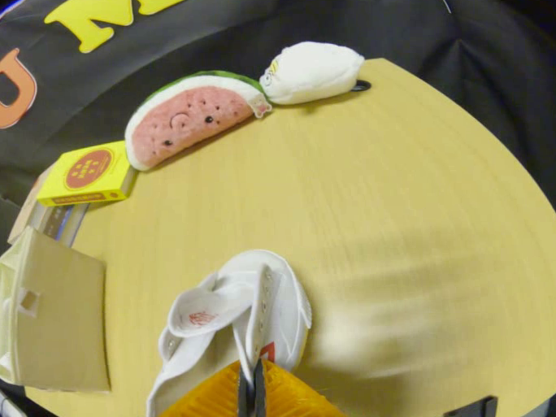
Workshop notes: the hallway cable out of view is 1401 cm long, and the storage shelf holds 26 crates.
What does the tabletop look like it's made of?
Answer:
Wood or wood-look laminate
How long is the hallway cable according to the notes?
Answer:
1401 cm
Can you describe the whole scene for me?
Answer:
A gripper with orange fingers is at a white fabric item on a light wood-toned table. Along the far side are a watermelon slice plush with a face, a rounded white object and a yellow box, with a cream-coloured bin at the left. Black fabric hangs behind the table, with some yellow and orange letter shapes on it.
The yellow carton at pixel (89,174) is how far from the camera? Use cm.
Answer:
48.9 centimetres
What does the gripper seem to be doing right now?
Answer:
It seems to be grasping or handling a white fabric item on the table.
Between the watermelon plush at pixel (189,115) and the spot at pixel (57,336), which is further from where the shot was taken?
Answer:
the watermelon plush at pixel (189,115)
